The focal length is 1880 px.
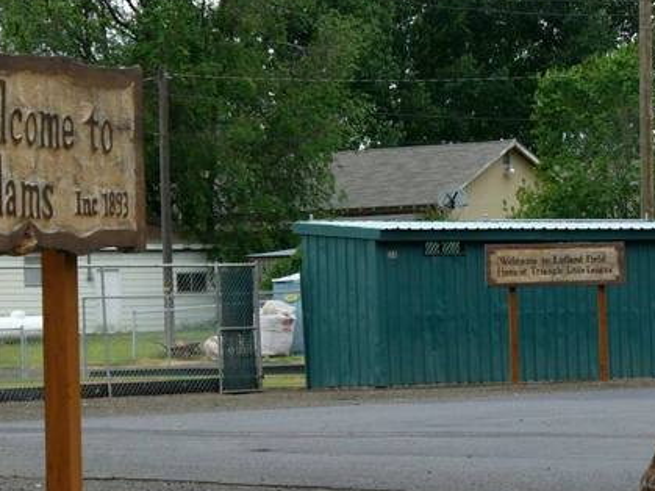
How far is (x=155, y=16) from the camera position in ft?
182

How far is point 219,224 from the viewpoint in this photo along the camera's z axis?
5875 cm

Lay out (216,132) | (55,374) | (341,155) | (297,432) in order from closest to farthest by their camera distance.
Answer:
(55,374) → (297,432) → (216,132) → (341,155)

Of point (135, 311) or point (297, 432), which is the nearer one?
point (297, 432)

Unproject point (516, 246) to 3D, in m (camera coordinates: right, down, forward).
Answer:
(3.08, 0.01, 30.54)

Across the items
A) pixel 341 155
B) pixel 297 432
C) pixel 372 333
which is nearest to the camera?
pixel 297 432

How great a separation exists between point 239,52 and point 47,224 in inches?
1889

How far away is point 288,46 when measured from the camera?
2364 inches

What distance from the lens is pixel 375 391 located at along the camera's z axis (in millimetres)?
29184

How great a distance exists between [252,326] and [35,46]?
82.1 ft

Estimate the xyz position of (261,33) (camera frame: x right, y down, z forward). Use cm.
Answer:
(-204, -658, 5838)

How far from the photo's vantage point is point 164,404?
26.9m

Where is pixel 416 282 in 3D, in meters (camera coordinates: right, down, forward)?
(1.43, 0.59, 30.01)

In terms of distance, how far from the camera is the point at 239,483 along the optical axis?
13.5 metres

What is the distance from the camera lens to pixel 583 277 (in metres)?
30.9

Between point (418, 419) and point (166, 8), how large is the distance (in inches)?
1444

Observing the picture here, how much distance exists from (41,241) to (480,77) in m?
69.8

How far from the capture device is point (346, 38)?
194ft

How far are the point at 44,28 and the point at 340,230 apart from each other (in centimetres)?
2568

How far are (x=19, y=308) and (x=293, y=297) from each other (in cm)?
940

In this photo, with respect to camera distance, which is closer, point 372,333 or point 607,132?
point 372,333

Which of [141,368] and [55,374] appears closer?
[55,374]

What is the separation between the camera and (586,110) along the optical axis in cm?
5805
